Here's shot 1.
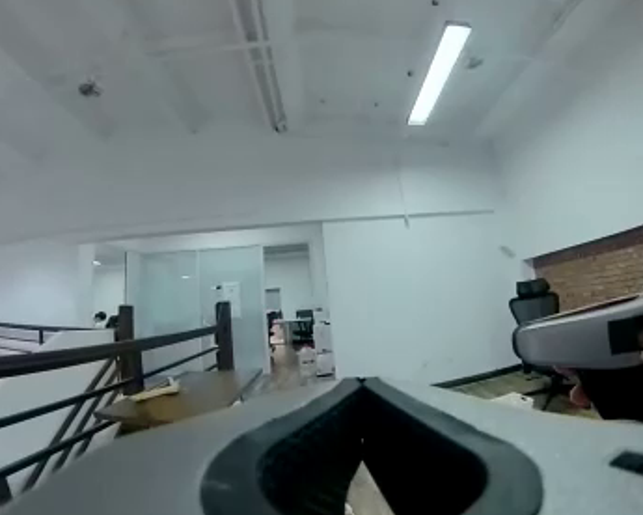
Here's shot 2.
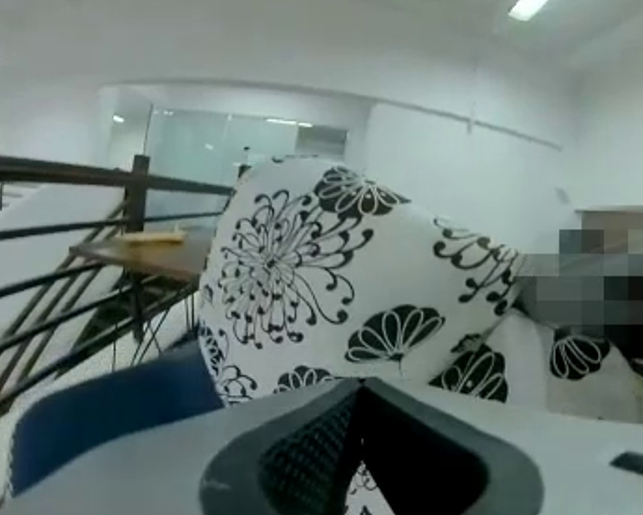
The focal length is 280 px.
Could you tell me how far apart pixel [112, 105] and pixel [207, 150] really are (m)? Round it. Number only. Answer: 1.8
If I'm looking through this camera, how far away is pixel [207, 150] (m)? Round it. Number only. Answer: 4.9
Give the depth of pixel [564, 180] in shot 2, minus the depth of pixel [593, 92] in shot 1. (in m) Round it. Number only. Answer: 1.0
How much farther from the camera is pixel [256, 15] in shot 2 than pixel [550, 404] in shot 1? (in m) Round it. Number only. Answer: 0.7
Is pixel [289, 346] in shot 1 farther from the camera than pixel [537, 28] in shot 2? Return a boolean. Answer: true
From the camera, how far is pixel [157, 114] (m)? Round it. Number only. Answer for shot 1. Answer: 3.4
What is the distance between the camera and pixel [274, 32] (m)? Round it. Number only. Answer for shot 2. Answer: 2.6
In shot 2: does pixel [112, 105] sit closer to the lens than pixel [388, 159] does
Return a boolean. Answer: false
